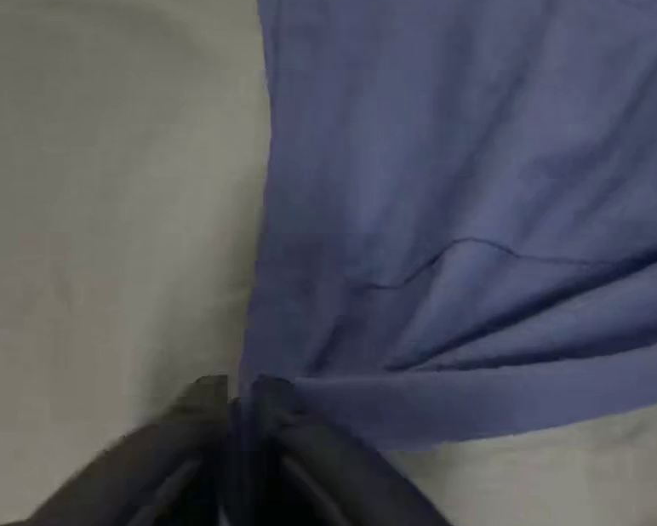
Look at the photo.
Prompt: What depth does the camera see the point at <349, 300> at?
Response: 19.1 cm

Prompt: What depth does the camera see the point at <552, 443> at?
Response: 17.2 cm

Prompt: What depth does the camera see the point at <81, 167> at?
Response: 21.3 cm

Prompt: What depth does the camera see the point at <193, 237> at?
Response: 19.9 cm

